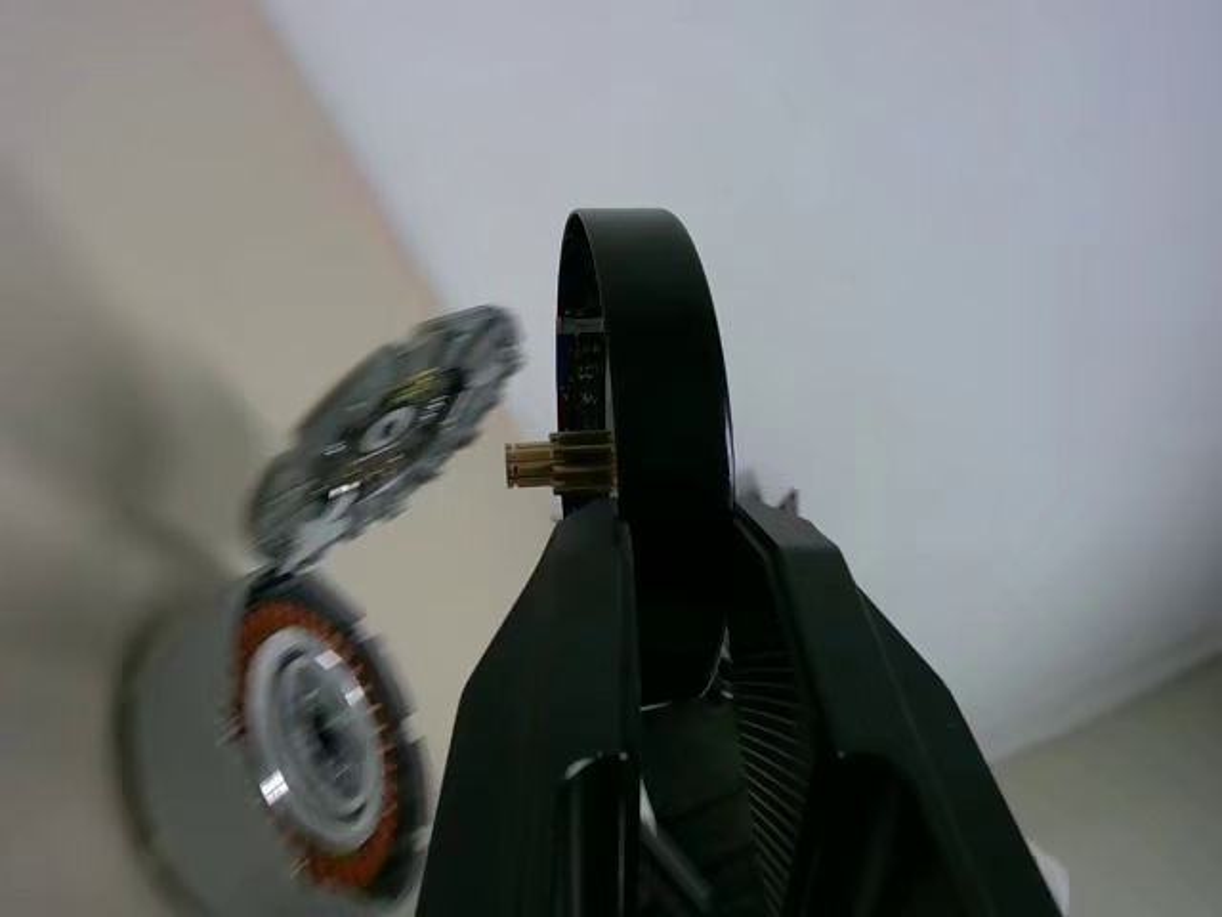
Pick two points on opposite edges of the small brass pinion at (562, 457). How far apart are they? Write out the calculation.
Physical size ≈ 1.0 cm
Edge pixels: (562, 432), (562, 495)
Apparent size = 495 - 432 = 63 px
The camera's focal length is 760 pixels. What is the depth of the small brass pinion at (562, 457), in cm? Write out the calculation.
Depth = focal length · physical size / apparent size = 760 · 1.0 / 63 = 12.1 cm
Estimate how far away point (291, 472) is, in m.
0.17
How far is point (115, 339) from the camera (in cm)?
22.1
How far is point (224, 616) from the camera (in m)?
0.18
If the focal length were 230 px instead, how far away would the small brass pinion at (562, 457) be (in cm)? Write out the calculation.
Depth = focal length · physical size / apparent size = 230 · 1.0 / 63 = 3.7 cm
